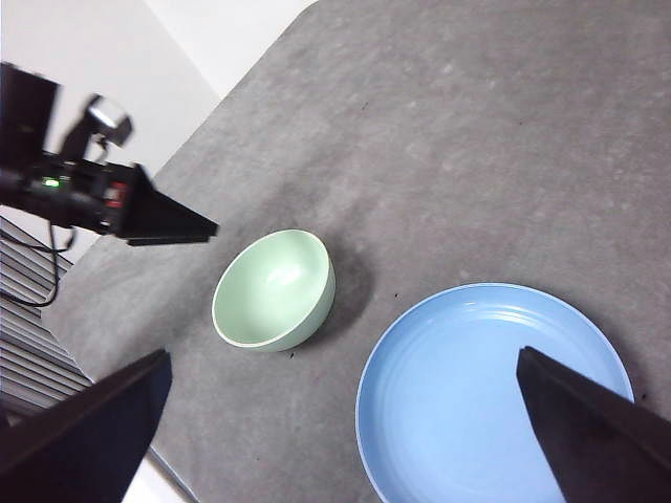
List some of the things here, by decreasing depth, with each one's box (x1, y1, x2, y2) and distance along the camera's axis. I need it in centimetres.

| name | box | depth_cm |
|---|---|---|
| light green bowl | [212, 229, 336, 351] | 53.3 |
| blue plate | [356, 284, 633, 503] | 37.5 |

